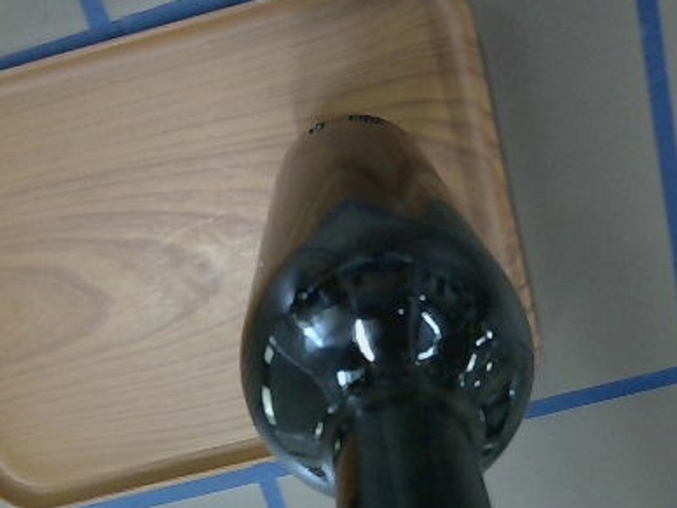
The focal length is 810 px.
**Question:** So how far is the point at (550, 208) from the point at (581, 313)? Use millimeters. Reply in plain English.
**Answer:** The direct distance between the point at (550, 208) and the point at (581, 313) works out to 60mm.

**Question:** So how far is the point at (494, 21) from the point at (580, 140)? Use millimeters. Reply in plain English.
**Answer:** The direct distance between the point at (494, 21) and the point at (580, 140) works out to 70mm.

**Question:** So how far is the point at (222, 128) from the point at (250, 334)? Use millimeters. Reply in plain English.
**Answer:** The direct distance between the point at (222, 128) and the point at (250, 334) works out to 212mm.

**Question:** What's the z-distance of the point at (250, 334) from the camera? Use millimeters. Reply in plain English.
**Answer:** The point at (250, 334) lies at roughly 197mm from the camera.

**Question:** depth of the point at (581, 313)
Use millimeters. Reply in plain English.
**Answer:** The camera is separated from the point at (581, 313) by 418mm.

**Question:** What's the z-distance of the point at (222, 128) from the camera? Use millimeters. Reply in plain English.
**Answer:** The camera is separated from the point at (222, 128) by 390mm.

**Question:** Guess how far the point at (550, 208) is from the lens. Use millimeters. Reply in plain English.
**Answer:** The estimated depth of the point at (550, 208) from the camera is 403mm.

